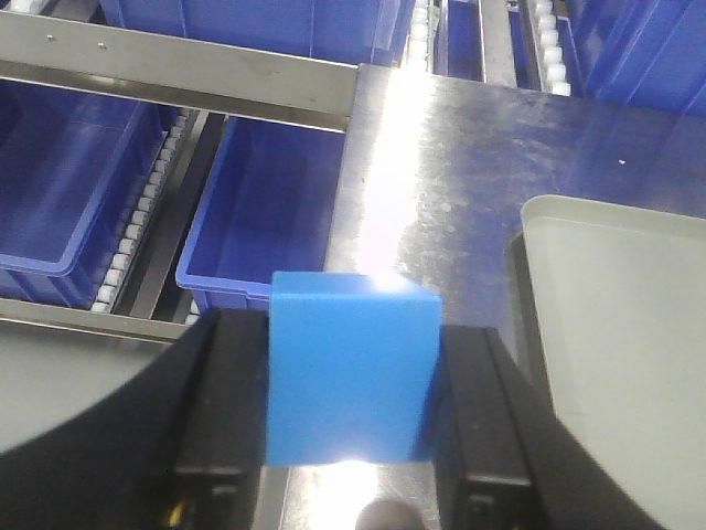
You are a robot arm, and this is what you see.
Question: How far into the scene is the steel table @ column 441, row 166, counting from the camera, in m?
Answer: Roughly 0.454 meters from the viewpoint.

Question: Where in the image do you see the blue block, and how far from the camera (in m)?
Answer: column 351, row 370, 0.107 meters

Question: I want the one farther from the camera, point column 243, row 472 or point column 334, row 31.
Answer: The farther one is point column 334, row 31.

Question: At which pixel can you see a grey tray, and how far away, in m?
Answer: column 618, row 332, 0.349 meters

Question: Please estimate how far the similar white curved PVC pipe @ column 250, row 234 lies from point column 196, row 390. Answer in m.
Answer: I don't see the similar white curved PVC pipe anywhere in the frame.

